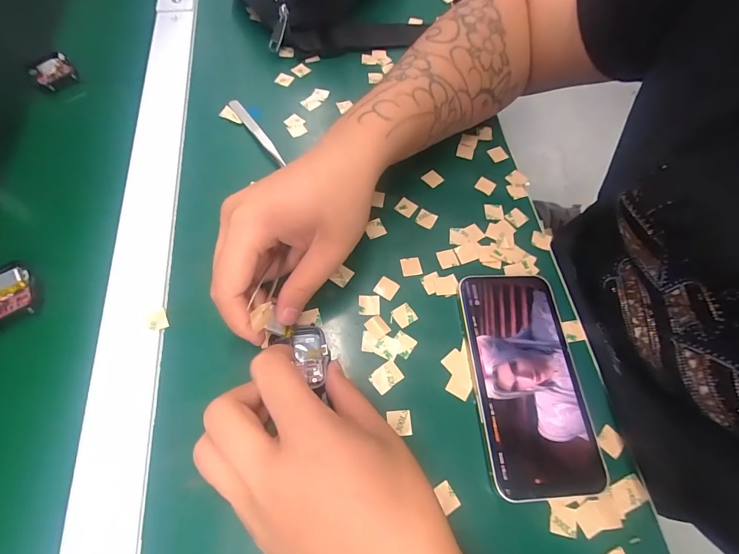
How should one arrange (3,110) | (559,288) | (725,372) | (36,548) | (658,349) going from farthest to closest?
1. (3,110)
2. (36,548)
3. (559,288)
4. (658,349)
5. (725,372)

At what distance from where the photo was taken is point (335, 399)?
214mm

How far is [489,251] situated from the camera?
0.29 metres

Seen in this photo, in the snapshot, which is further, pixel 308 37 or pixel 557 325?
pixel 308 37

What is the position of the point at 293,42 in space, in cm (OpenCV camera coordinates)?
(-7.9, -24.5, 38.0)

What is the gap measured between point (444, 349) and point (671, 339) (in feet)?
0.46

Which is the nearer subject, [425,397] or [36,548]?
[425,397]

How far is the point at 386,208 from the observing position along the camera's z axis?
11.99 inches

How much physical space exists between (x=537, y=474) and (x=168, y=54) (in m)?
0.52

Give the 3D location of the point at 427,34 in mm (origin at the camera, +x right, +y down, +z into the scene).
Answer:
(45, -191, 286)

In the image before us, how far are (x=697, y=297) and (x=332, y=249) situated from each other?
0.729ft

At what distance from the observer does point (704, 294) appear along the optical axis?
0.706 ft

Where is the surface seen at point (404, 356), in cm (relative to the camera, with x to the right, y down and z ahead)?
(2.4, 5.5, 25.2)

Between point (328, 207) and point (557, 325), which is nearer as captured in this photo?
point (328, 207)

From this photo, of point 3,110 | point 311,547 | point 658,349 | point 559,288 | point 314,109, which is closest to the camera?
point 311,547

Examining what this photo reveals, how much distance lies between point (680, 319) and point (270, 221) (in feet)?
0.84

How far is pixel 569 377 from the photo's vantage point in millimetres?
245

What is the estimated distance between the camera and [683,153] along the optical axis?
0.20m

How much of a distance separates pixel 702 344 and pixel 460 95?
0.752 ft

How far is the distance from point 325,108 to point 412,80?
117 millimetres

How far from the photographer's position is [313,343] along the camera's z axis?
249mm

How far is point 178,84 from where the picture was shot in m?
0.42

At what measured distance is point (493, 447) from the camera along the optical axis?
0.22m
